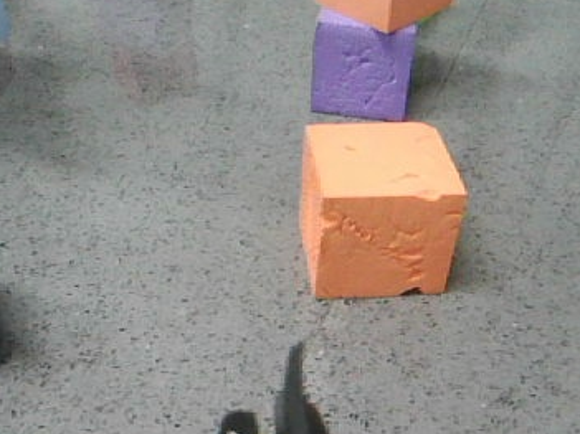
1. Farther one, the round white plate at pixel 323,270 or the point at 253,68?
Round white plate not found.
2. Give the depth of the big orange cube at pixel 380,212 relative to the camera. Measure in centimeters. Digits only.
35.1
